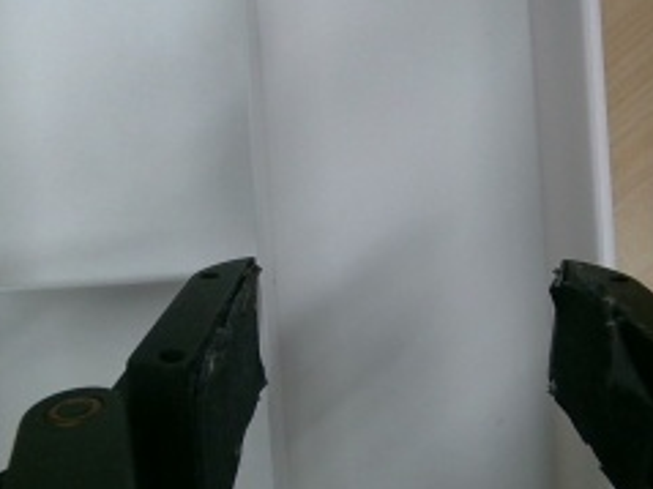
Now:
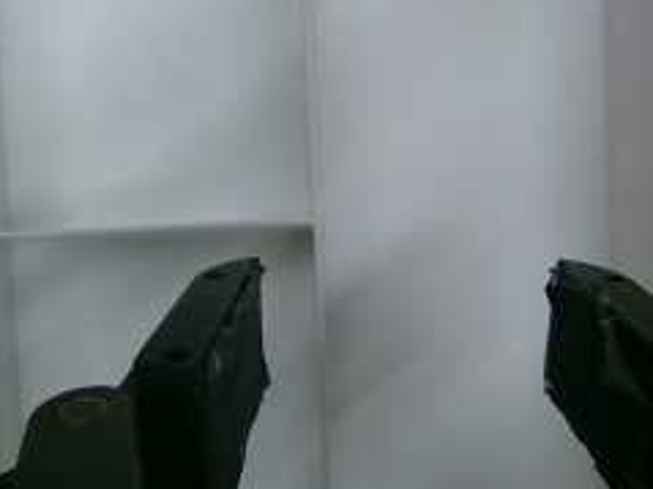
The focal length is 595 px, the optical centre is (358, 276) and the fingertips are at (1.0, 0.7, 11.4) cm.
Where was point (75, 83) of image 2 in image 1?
[38, 144]
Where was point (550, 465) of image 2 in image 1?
[511, 477]
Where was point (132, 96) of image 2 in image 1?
[92, 155]
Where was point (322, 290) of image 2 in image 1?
[274, 319]
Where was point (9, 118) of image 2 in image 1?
out of view
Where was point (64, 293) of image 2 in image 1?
[30, 344]
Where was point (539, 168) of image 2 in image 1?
[480, 199]
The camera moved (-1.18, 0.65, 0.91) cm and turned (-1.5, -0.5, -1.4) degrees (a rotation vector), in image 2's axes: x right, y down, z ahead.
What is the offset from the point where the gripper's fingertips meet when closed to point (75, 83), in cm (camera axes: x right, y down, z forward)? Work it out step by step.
Match in image 1: (38, 144)
Lens distortion: small
With the camera's turn undone = (38, 144) rotated by (1.5, 0.5, 1.4) degrees = (46, 120)
Disparity in y = 120 - 83 = 37 px
Pixels from centre = 120 - 276 = -156 px
Depth = (focal length * move down - pixels from centre * move ahead) / disparity = (595 * 0.65 - (-156) * 0.91) / 37 = (386.75 - (-141.96)) / 37 = 528.71 / 37 = 14.3 cm
Right of the camera = (x - centre x) * depth / focal length = (75 - 358) * 14.3 / 595 = -6.8 cm
Down from the camera = (y - centre y) * depth / focal length = (83 - 276) * 14.3 / 595 = -4.6 cm
From the fingertips = (right, down, depth) - fingertips = (-6.8, -4.6, 14.3) - (1.0, 0.7, 11.4) = (-7.8, -5.3, 2.9) cm
Is that point where the fingertips would close? no
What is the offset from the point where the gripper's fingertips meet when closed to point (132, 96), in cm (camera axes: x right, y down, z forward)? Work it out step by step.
Match in image 1: (92, 155)
Lens distortion: small
With the camera's turn undone = (92, 155) rotated by (1.5, 0.5, 1.4) degrees = (100, 133)
Disparity in y = 133 - 96 = 37 px
Pixels from centre = 133 - 276 = -143 px
Depth = (focal length * move down - pixels from centre * move ahead) / disparity = (595 * 0.65 - (-143) * 0.91) / 37 = (386.75 - (-130.13)) / 37 = 516.88 / 37 = 14.0 cm
Right of the camera = (x - centre x) * depth / focal length = (132 - 358) * 14.0 / 595 = -5.3 cm
Down from the camera = (y - centre y) * depth / focal length = (96 - 276) * 14.0 / 595 = -4.2 cm
From the fingertips = (right, down, depth) - fingertips = (-5.3, -4.2, 14.0) - (1.0, 0.7, 11.4) = (-6.3, -4.9, 2.6) cm
Is that point where the fingertips would close? no
